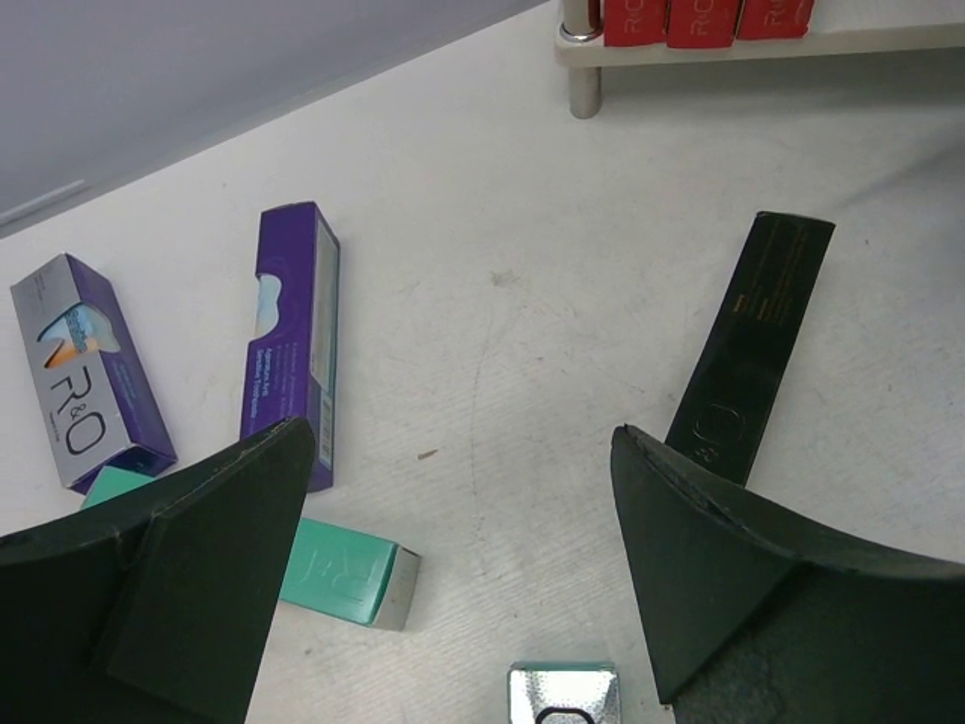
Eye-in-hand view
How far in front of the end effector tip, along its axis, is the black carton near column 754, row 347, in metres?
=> 0.116 m
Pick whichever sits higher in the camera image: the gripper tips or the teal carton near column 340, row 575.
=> The gripper tips
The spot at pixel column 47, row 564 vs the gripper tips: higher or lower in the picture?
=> Lower
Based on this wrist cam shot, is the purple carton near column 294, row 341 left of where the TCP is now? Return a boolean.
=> True
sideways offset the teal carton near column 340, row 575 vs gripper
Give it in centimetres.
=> 6.2 cm to the left
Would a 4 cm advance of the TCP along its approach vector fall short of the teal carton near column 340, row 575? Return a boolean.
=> False
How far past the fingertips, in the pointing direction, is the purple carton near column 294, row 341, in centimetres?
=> 15.0 cm
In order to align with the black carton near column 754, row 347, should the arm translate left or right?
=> Right
